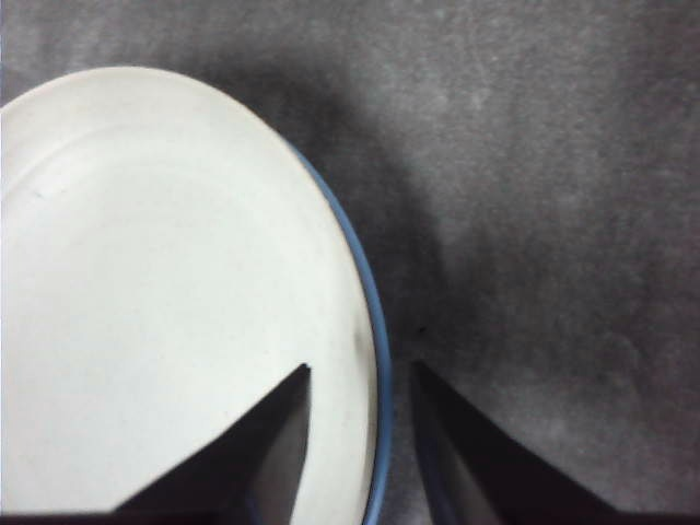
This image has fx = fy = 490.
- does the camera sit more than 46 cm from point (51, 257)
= no
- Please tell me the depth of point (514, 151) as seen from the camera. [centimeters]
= 14.5
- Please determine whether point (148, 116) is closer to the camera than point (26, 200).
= yes
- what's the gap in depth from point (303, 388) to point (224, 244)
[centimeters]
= 5.5
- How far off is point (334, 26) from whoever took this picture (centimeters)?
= 17.6
